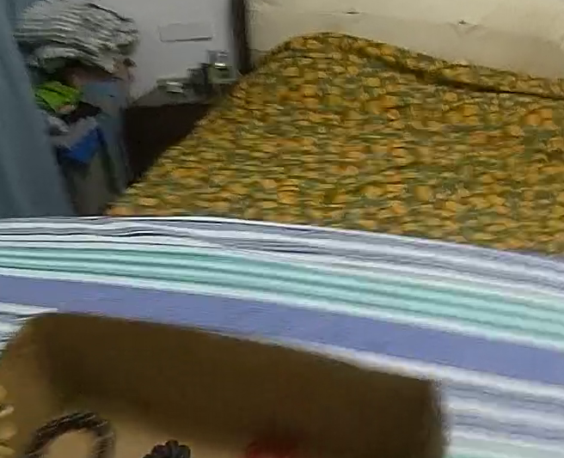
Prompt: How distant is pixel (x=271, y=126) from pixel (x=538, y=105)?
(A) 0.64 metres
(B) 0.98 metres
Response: (B)

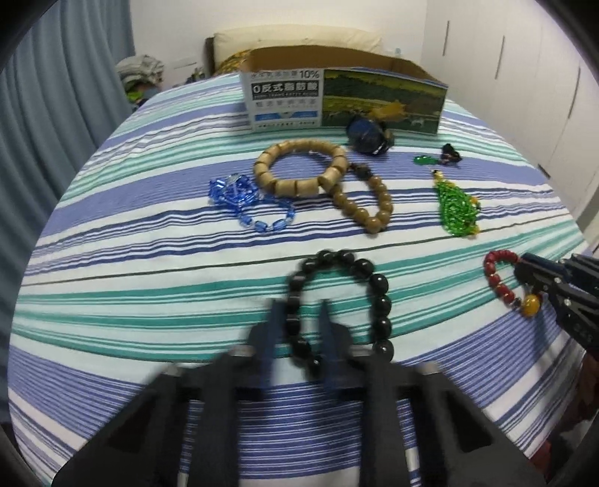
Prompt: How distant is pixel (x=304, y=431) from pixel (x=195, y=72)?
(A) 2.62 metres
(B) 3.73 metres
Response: (A)

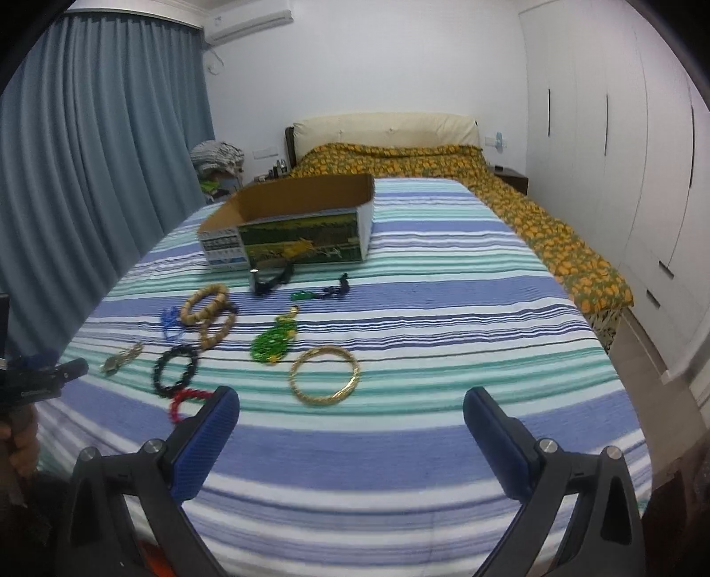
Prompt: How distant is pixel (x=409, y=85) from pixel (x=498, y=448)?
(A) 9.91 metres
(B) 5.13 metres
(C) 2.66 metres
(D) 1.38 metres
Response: (C)

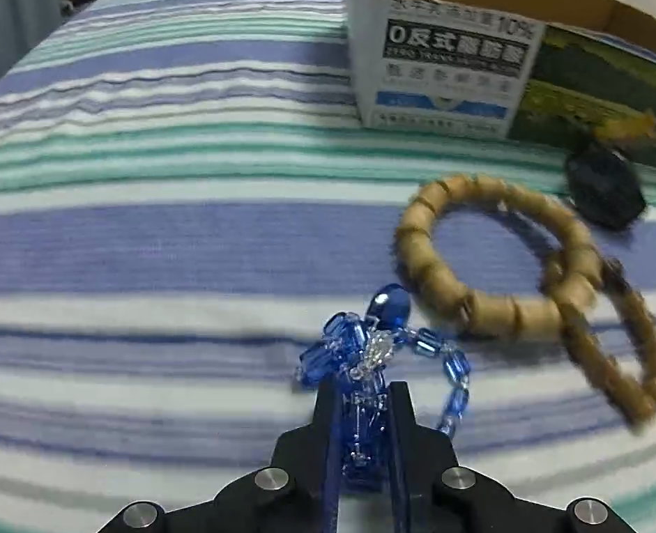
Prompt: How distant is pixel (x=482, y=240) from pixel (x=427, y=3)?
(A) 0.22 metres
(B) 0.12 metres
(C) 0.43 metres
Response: (B)

